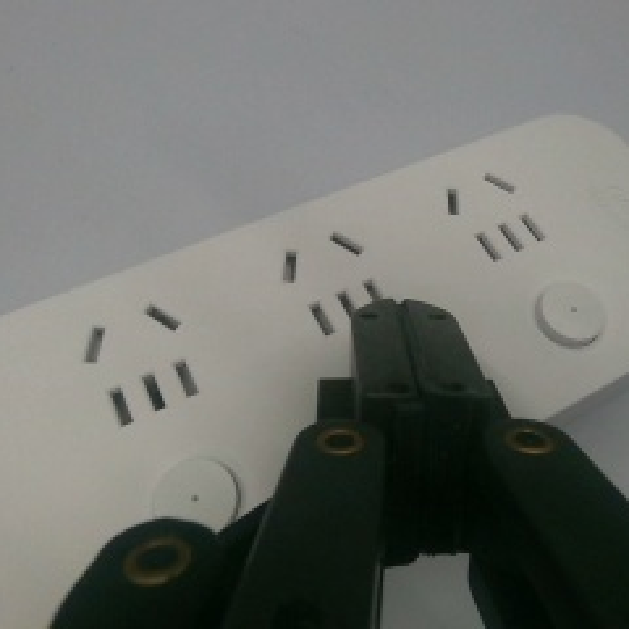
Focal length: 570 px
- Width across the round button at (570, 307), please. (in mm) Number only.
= 15
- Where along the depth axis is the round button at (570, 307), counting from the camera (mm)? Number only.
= 122
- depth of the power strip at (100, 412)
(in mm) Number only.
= 105
